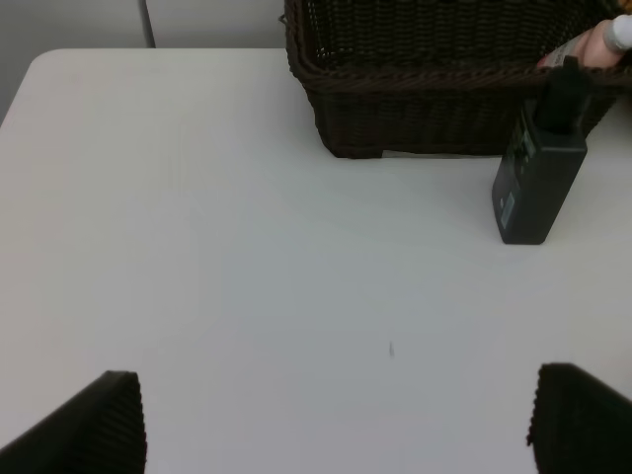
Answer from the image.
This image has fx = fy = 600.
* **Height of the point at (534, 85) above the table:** 95 millimetres.
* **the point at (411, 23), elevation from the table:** 43 millimetres.
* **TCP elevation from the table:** 252 millimetres.
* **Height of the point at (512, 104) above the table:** 70 millimetres.
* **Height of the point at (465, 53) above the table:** 16 millimetres.
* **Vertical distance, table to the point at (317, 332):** 0 millimetres.
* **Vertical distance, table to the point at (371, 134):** 33 millimetres.
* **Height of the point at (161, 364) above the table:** 0 millimetres.
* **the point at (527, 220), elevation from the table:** 30 millimetres.
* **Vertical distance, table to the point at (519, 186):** 59 millimetres.
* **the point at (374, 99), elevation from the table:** 75 millimetres.
